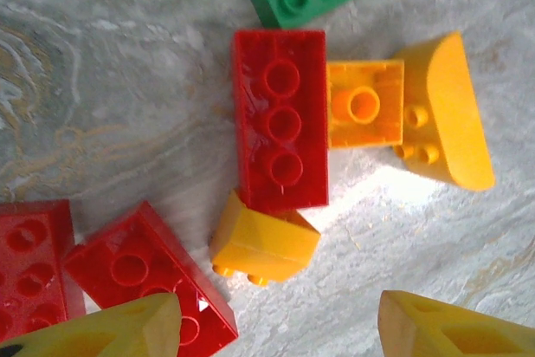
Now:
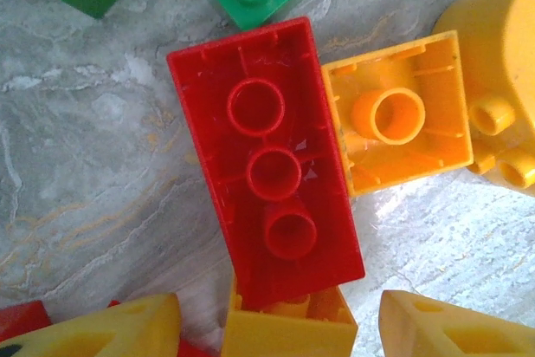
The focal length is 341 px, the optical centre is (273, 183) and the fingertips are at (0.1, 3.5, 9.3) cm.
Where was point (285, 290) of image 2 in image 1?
[274, 205]
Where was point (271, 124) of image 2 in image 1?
[289, 92]
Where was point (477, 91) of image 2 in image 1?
[410, 100]
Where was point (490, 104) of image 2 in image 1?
[416, 108]
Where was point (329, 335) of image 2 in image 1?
[302, 235]
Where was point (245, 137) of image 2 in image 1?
[271, 96]
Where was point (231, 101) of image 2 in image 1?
[267, 71]
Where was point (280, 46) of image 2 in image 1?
[304, 44]
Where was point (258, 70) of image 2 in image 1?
[288, 55]
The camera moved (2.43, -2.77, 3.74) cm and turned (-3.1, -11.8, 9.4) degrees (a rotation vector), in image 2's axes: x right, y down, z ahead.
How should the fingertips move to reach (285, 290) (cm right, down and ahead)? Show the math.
Match in image 1: (274, 205)
Lens distortion: small
Corrected for the turn = (274, 205) rotated by (3.1, 11.8, -9.4) degrees = (347, 181)
Parallax in y = 181 - 290 = -109 px
Pixels from centre = 181 - 183 = -2 px
Depth = (focal length * move down - pixels from centre * move ahead) / parallax = (341 * (-2.77) - (-2) * 3.74) / (-109) = (-944.57 - (-7.48)) / (-109) = -937.09 / (-109) = 8.6 cm
Right of the camera = (x - centre x) * depth / focal length = (285 - 273) * 8.6 / 341 = 0.3 cm
Down from the camera = (y - centre y) * depth / focal length = (290 - 183) * 8.6 / 341 = 2.7 cm
From the fingertips = (right, down, depth) - fingertips = (0.3, 2.7, 8.6) - (0.1, 3.5, 9.3) = (0.2, -0.8, -0.7) cm
Between the fingers? maybe
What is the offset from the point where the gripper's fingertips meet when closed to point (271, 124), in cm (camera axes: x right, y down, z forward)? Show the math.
Match in image 1: (289, 92)
Lens distortion: small
Corrected for the turn = (289, 92) rotated by (3.1, 11.8, -9.4) degrees = (344, 62)
Parallax in x = 344 - 271 = 73 px
Pixels from centre = 344 - 273 = 71 px
Depth = (focal length * move right - pixels from centre * move ahead) / parallax = (341 * 2.43 - 71 * 3.74) / 73 = (828.63 - 265.54) / 73 = 563.09 / 73 = 7.7 cm
Right of the camera = (x - centre x) * depth / focal length = (271 - 273) * 7.7 / 341 = 0.0 cm
Down from the camera = (y - centre y) * depth / focal length = (124 - 183) * 7.7 / 341 = -1.3 cm
From the fingertips = (right, down, depth) - fingertips = (0.0, -1.3, 7.7) - (0.1, 3.5, 9.3) = (-0.1, -4.8, -1.6) cm
Between the fingers? no
